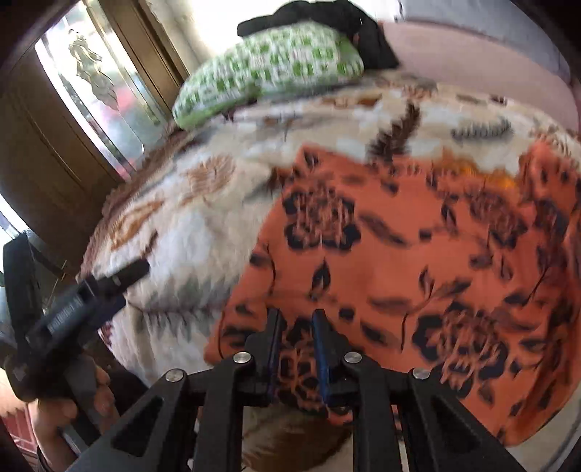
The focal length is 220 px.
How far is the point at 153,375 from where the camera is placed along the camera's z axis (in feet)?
0.59

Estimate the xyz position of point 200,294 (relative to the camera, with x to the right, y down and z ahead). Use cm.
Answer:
(-9.2, 3.8, 20.3)

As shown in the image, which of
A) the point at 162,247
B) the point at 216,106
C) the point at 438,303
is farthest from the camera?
the point at 216,106

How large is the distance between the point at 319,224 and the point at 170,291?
0.562 feet

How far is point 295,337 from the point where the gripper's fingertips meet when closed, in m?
0.02

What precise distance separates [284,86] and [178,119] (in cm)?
31.1

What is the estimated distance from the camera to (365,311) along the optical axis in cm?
13.9

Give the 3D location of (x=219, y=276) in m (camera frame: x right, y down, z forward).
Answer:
(-0.073, 0.020, 0.209)

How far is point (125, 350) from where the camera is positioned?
0.20 meters

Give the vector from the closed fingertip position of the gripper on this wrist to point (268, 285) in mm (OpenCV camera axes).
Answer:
(-21, -14, 37)

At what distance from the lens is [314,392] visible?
0.392 feet

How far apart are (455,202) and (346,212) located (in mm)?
103

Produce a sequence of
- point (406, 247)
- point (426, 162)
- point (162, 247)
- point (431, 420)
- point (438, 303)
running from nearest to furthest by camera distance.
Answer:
point (431, 420)
point (438, 303)
point (406, 247)
point (426, 162)
point (162, 247)

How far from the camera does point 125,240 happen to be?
0.31m

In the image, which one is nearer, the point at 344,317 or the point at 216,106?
the point at 344,317

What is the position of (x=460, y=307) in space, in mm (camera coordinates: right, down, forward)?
(111, 35, 116)

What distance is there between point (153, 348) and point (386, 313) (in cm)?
22.8

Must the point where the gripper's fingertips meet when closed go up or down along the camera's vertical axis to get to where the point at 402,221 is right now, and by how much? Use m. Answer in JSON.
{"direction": "up", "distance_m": 0.064}

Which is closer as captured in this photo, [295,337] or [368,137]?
[295,337]

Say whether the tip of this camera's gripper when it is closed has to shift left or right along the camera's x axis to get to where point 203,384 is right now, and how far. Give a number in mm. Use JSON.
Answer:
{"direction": "left", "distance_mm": 35}

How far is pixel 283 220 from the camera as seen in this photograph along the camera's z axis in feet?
0.65

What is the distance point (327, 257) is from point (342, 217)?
0.04m

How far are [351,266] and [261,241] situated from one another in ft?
0.26

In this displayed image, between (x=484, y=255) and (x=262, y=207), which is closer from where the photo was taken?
(x=484, y=255)

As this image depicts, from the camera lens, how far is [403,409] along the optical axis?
0.06 m

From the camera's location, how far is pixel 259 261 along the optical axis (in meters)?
0.18

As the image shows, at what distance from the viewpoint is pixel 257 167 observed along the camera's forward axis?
11.48 inches
